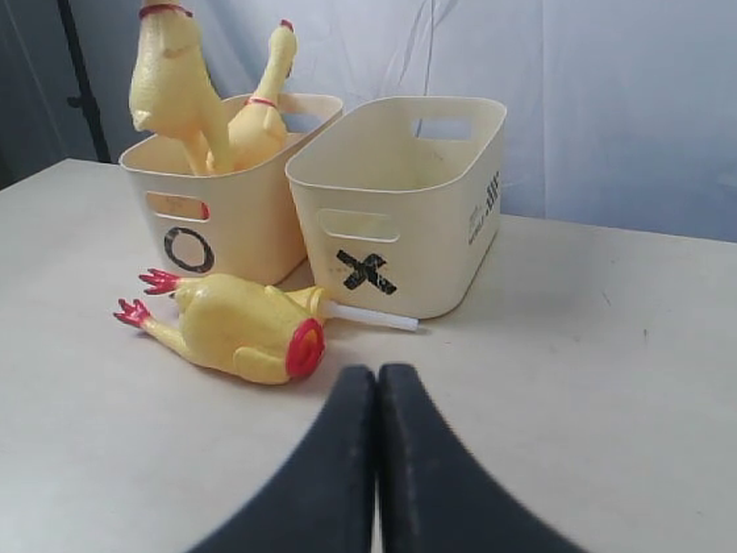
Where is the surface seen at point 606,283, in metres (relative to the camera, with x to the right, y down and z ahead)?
(0.233, 0.007, 0.637)

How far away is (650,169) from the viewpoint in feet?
2.60

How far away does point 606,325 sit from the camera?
58.4 centimetres

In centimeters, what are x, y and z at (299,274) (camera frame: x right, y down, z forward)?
(-7.5, -0.2, 70.9)

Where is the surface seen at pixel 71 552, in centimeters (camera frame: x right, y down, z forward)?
(-19.9, 18.5, 45.5)

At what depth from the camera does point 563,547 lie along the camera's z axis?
0.216 feet

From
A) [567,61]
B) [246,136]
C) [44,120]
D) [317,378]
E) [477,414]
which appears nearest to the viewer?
[477,414]

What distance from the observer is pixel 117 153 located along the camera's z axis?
52.74 inches

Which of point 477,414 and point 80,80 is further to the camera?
point 80,80

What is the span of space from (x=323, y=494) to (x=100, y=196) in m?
0.98

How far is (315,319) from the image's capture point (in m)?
0.57

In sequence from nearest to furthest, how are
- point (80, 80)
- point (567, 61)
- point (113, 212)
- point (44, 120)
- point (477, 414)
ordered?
1. point (477, 414)
2. point (567, 61)
3. point (113, 212)
4. point (80, 80)
5. point (44, 120)

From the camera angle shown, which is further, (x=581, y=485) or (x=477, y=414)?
(x=477, y=414)

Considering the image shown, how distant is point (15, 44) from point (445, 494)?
76.46 inches

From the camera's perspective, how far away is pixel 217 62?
1.14m

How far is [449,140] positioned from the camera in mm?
749

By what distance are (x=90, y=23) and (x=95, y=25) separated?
15mm

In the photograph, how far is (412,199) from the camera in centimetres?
54.0

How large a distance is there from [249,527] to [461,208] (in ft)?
1.71

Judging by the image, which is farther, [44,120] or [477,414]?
[44,120]

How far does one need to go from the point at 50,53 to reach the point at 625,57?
4.745 ft

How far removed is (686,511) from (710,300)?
241mm

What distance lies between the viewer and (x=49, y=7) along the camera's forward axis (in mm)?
1527
